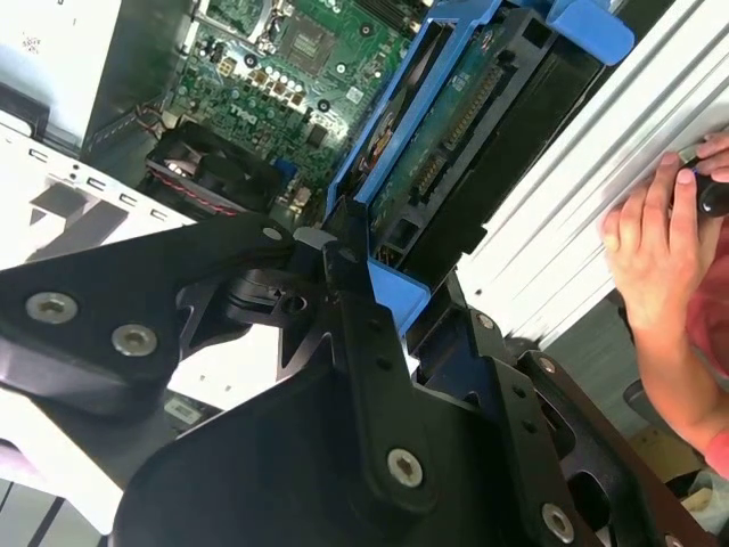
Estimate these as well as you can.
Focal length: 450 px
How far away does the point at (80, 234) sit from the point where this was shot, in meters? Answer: 0.431
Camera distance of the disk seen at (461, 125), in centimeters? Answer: 11.7
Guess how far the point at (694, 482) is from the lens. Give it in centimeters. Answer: 170.6
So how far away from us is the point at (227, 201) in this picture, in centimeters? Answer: 32.2
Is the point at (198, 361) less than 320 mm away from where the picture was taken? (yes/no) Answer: no
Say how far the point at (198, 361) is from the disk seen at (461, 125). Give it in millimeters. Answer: 605
